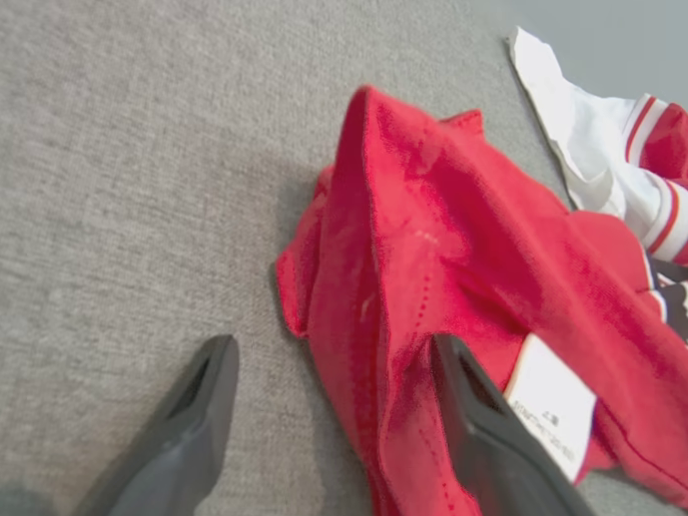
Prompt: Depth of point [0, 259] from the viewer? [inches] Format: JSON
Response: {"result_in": 3.3}

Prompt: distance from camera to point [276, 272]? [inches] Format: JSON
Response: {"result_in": 4.6}

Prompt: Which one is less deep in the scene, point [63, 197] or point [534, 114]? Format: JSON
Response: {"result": "point [63, 197]"}

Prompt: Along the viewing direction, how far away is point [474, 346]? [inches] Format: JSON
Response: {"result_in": 4.4}

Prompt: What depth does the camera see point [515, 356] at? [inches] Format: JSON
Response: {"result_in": 4.5}

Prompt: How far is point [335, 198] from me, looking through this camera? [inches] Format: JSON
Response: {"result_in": 4.1}

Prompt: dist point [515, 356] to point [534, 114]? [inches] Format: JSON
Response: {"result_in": 6.7}

